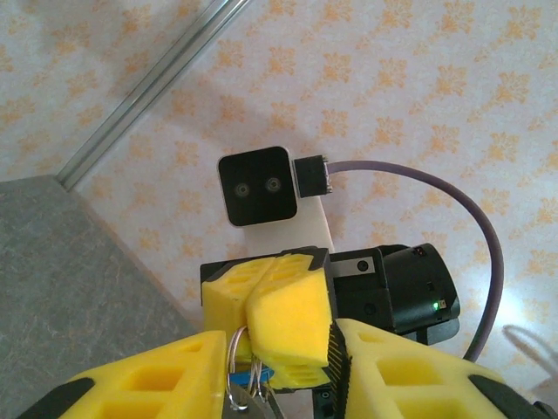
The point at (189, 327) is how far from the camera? Close to 68 cm.
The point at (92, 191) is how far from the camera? Close to 71 cm.
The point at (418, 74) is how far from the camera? Close to 57 cm.
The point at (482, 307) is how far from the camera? Close to 64 cm.
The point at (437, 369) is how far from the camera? Close to 6 cm.
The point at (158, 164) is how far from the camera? Close to 67 cm.
